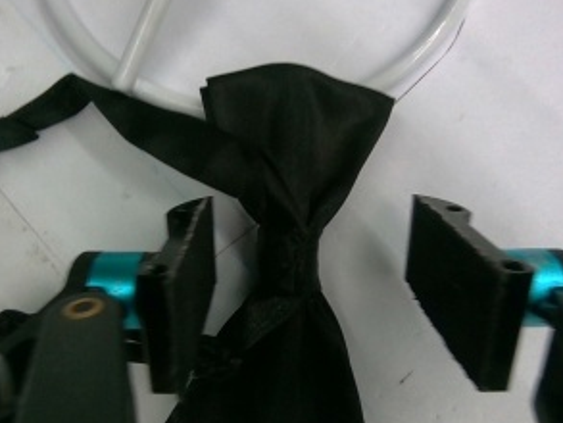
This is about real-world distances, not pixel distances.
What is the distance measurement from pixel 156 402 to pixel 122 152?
66 mm

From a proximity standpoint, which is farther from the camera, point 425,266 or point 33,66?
point 33,66

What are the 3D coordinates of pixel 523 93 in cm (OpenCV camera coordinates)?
(6.9, -3.4, 12.0)

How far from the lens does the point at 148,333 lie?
6.6cm

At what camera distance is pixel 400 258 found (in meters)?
0.112

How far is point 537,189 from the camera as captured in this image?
0.116 metres

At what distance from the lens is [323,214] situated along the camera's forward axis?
100 mm

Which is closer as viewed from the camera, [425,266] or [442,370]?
[425,266]

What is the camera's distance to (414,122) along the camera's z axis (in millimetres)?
118

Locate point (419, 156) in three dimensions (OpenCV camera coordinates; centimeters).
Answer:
(3.8, -1.5, 11.7)

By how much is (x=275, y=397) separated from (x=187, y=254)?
0.043 meters

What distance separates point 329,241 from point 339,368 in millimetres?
32

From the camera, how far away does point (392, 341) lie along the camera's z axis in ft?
0.357

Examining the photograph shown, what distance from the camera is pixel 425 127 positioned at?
0.118 m

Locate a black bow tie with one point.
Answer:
(289, 243)

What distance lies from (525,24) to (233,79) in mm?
88

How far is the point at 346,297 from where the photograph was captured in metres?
0.111
